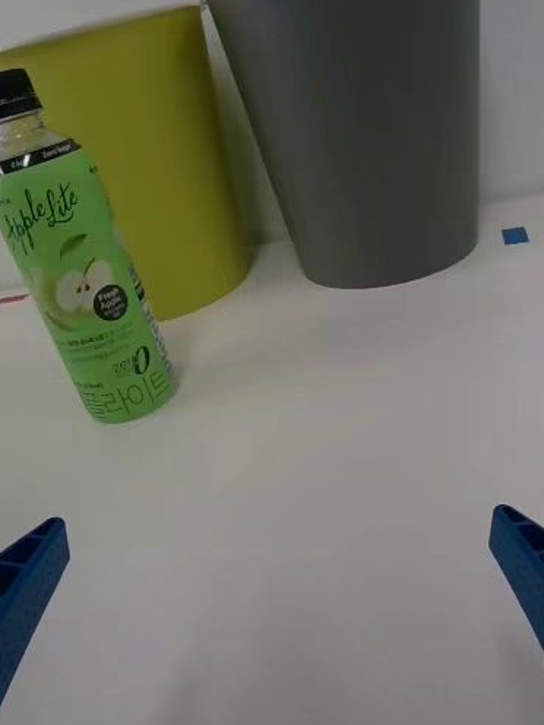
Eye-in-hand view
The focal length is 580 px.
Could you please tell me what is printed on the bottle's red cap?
The bottle's cap is actually black, not red, and no print is plain to see on it.
If you stretched a string from the gray bin at <372, 113> straight to pixel <492, 627>, how long would it be? Answer in a sentence.
The real-world distance between the gray bin at <372, 113> and pixel <492, 627> is approximately 32.6 cm.
Tell me how far it is between the light green bin at <151, 142> and pixel <50, 230>. Answer in a sentence.
The distance from the light green bin at <151, 142> to pixel <50, 230> is 16.9 cm.
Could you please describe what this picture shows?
A drink bottle stands on a white surface in front of two bin-like containers, with the blue tips of a gripper visible at the lower left and right edges.
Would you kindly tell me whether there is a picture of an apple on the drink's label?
Yes, the label shows a cut apple.
